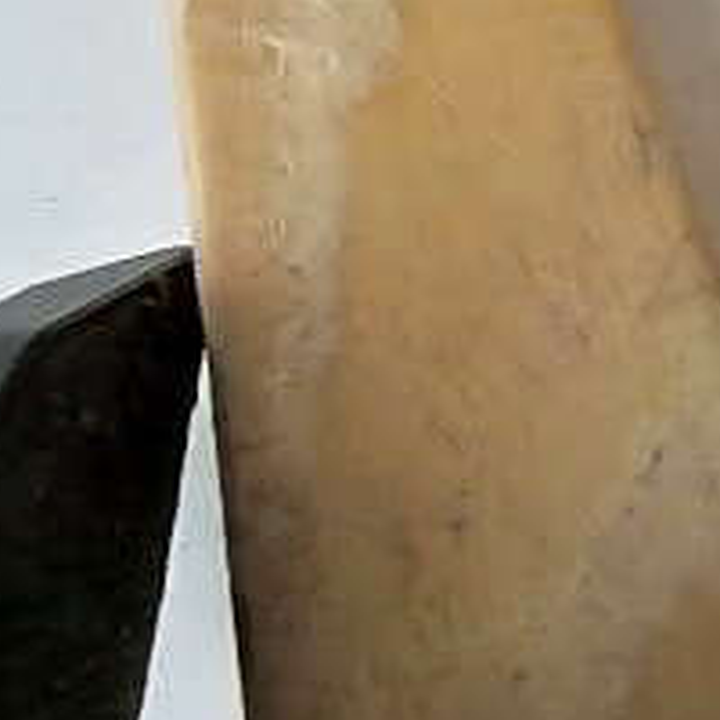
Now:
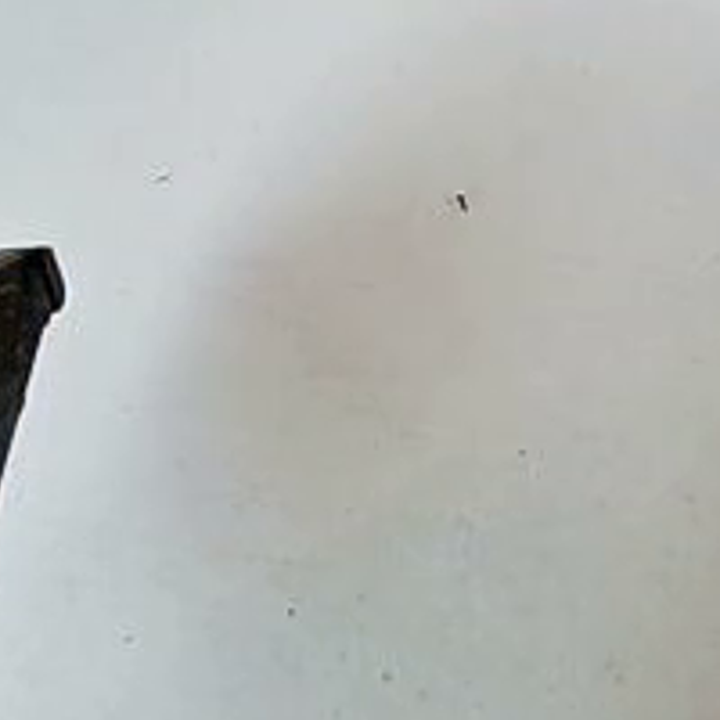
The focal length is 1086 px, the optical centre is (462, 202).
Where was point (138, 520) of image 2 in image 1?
out of view
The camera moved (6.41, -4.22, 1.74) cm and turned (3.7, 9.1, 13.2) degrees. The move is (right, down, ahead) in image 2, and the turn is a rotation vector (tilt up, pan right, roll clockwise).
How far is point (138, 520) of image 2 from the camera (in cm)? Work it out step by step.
Same point in image 1: out of view, so can't triangulate
Depth by eye: about 10.7 cm
